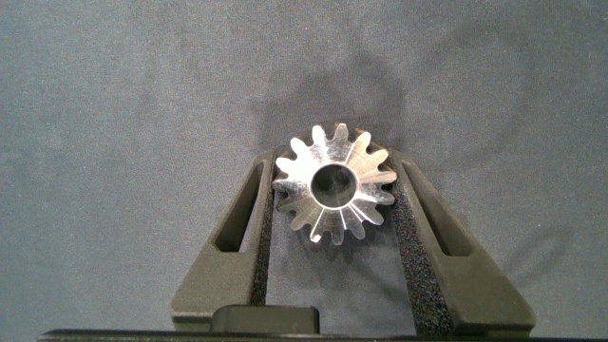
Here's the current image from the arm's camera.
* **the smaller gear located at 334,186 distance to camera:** 11.3 cm.
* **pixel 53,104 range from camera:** 13.1 cm.
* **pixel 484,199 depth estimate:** 12.8 cm.
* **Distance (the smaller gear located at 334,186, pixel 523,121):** 8.0 cm.
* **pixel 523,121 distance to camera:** 12.0 cm.
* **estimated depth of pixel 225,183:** 13.3 cm.
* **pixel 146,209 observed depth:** 13.8 cm.
